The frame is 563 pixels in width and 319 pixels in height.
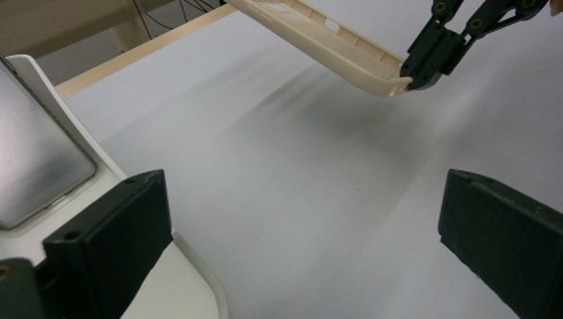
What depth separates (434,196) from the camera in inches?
7.95

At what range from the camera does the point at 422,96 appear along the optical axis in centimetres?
27.9

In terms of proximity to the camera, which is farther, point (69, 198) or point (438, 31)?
point (69, 198)

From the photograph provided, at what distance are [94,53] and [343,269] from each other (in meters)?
2.475

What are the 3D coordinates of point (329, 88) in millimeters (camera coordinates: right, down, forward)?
(53, -74, 303)

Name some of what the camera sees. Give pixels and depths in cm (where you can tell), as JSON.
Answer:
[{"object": "case", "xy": [319, 36]}, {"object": "tray wall", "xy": [153, 279]}, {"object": "phone", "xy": [36, 156], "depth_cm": 22.6}]

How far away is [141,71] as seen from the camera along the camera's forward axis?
1.244ft

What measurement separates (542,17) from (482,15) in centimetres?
30.7

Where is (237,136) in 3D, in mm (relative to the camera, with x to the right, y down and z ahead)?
(-40, -21, 267)

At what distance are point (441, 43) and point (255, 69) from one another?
221mm

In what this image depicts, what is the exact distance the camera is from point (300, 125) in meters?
0.267

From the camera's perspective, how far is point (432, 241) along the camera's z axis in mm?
180

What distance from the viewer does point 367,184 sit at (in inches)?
8.46

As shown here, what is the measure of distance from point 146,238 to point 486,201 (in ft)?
0.299

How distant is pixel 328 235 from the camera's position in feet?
0.622

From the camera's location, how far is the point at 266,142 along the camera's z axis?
0.841ft

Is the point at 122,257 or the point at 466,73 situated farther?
the point at 466,73

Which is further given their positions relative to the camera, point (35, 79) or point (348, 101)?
point (348, 101)
